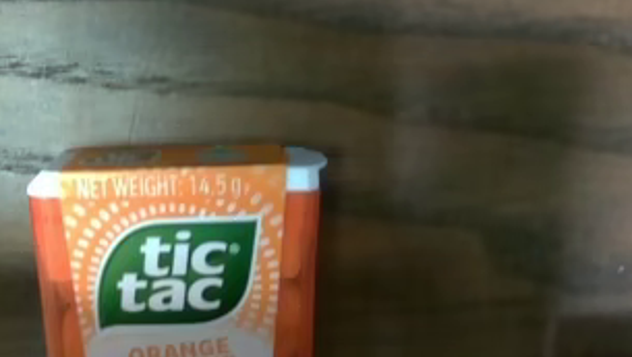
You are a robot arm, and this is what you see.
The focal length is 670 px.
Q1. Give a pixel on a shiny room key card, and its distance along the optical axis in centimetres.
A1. No shiny room key card visible

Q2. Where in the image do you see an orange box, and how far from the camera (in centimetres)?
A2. 177,347, 8.7 cm

